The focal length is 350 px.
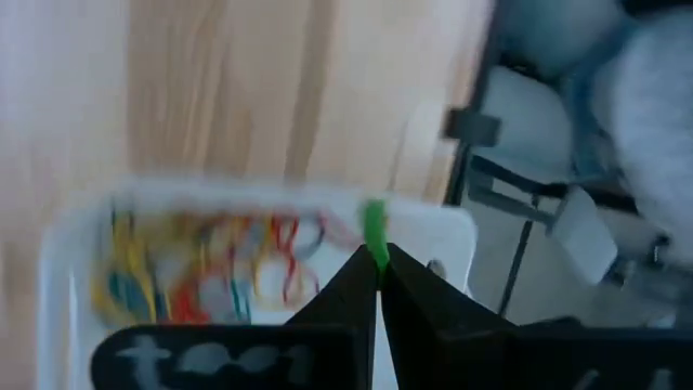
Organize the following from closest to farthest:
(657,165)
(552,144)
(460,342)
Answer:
(460,342), (657,165), (552,144)

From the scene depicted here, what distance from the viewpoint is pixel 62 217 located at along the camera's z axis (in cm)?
17.3

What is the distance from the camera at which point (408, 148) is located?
0.269 meters

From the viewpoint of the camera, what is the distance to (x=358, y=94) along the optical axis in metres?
0.236

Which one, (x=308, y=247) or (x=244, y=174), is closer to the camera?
(x=244, y=174)

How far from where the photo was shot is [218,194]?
0.205 m

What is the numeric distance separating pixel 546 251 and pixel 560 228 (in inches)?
55.12

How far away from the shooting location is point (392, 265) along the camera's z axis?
89 millimetres

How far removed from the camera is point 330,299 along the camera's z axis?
0.229ft

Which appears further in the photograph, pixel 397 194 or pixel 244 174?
pixel 397 194

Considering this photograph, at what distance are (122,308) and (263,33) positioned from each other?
0.567 feet

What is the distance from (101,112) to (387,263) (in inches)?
6.46

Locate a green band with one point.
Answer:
(374,229)

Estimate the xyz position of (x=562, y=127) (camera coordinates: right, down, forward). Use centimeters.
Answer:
(41.5, -13.9, 67.5)

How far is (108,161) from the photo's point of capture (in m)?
0.177

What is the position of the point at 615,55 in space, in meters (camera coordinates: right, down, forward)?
(0.443, -0.237, 0.575)

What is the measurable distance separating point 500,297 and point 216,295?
1830mm

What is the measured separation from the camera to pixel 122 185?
7.18 inches
